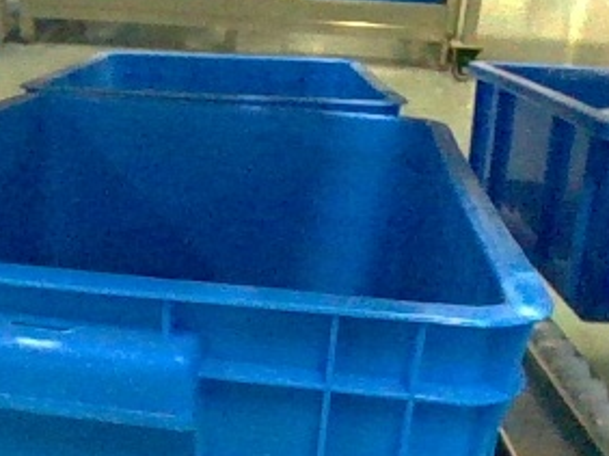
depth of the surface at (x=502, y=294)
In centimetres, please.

30.0 cm

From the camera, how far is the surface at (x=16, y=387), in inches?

10.8 in

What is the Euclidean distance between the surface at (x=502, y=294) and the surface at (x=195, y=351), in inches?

4.2 in

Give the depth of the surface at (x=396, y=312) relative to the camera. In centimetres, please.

27.4 cm

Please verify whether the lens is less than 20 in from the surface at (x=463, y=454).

yes

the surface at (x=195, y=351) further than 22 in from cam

no

